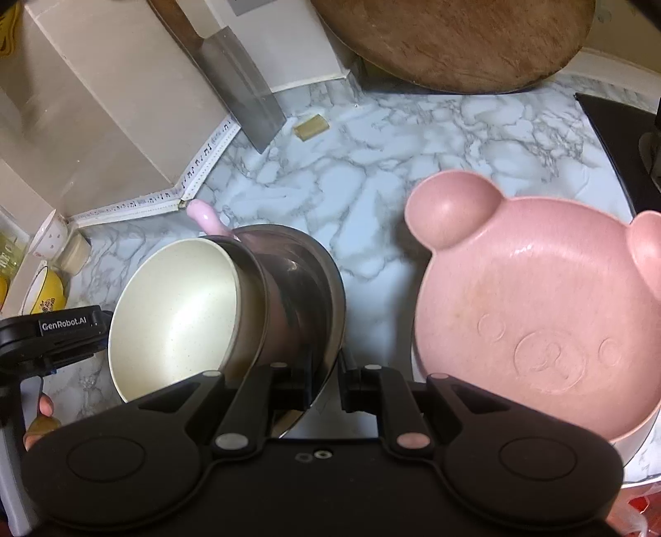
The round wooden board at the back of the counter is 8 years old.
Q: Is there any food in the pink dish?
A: No, it's empty.
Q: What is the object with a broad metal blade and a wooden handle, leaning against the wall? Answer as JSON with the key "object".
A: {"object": "cleaver"}
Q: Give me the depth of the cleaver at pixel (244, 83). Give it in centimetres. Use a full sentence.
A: From where the picture was taken, the cleaver at pixel (244, 83) is about 36.5 cm away.
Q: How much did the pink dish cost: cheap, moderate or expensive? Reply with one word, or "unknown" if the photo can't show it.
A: unknown
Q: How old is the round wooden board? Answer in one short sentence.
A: The round wooden board is 8 years old.
